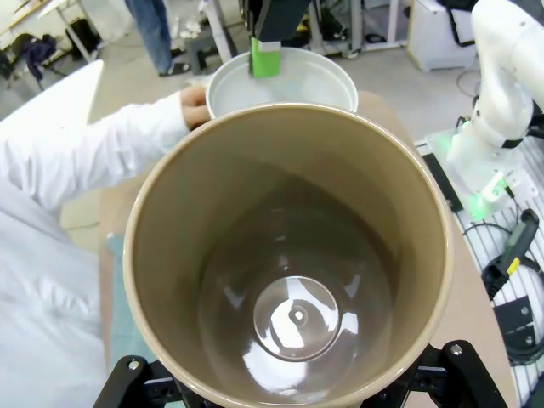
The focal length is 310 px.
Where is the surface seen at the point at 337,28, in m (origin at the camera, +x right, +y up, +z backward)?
(0.416, 1.160, -1.733)

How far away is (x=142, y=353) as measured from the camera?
0.41 m

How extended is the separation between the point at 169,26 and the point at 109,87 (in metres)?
0.72

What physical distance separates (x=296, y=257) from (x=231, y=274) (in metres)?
0.03

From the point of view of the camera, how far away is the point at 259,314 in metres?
0.15

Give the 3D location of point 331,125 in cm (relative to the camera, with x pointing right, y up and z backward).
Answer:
(2.1, 3.0, -10.7)

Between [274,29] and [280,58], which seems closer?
[274,29]

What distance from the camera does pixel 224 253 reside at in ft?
0.47

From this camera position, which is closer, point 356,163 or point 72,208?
point 356,163

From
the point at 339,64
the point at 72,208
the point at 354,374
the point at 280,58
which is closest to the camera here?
the point at 354,374

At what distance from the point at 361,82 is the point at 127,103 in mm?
1690

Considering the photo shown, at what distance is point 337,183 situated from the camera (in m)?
0.13

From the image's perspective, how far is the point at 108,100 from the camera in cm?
214.8

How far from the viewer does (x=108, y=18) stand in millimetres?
2516

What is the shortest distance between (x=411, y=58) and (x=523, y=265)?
1917mm

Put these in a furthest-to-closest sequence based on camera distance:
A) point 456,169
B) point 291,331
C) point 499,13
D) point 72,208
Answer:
point 72,208 > point 456,169 > point 499,13 > point 291,331

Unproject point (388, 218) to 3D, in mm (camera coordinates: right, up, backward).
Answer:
(46, -4, -115)

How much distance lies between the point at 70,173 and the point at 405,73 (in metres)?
2.10

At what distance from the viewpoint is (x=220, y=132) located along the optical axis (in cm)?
10.7

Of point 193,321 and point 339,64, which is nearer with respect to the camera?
point 193,321

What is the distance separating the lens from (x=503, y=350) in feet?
1.06

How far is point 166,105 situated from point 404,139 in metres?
0.40

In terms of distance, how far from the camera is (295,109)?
0.11 metres
